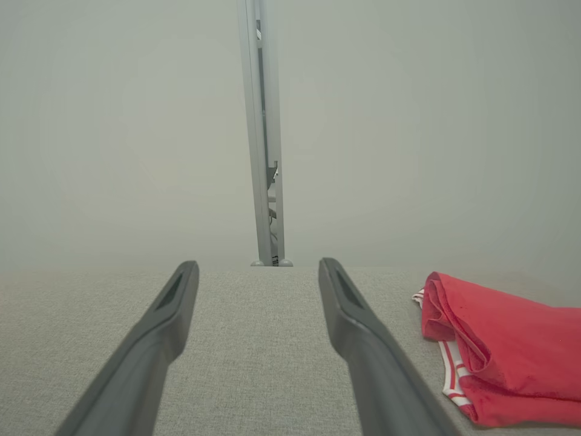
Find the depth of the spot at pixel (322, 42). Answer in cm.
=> 63.9
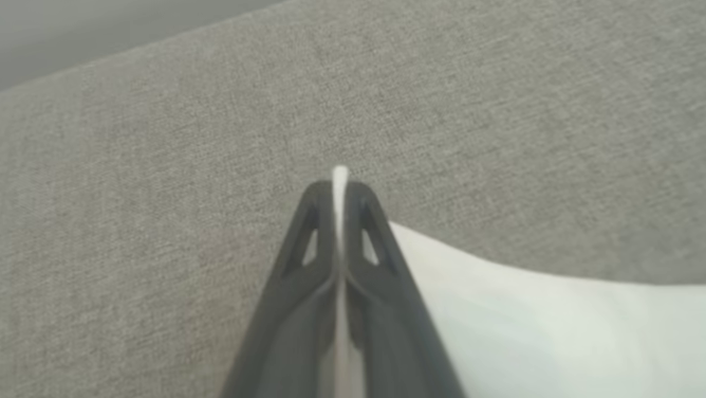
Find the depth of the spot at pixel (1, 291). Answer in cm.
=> 12.7
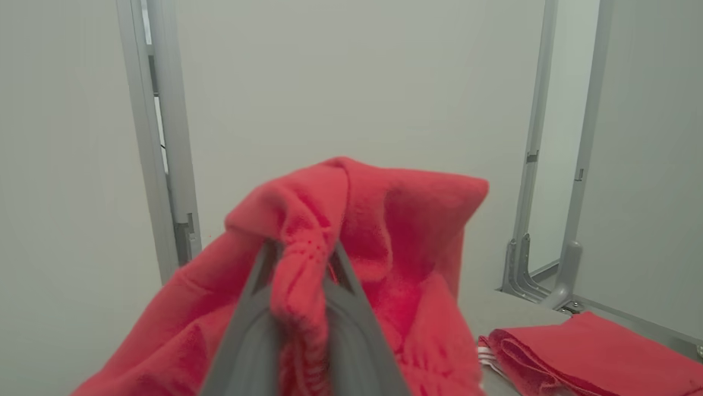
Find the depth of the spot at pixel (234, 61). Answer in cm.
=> 56.4
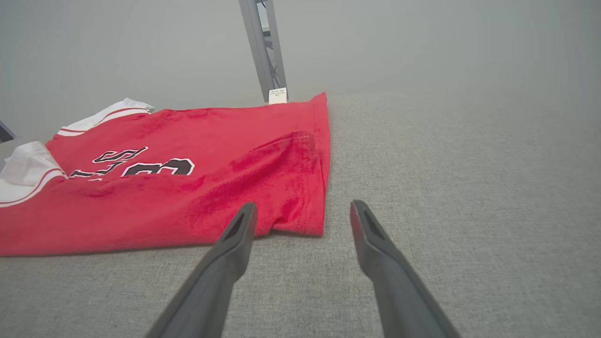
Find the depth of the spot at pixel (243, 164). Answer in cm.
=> 18.5
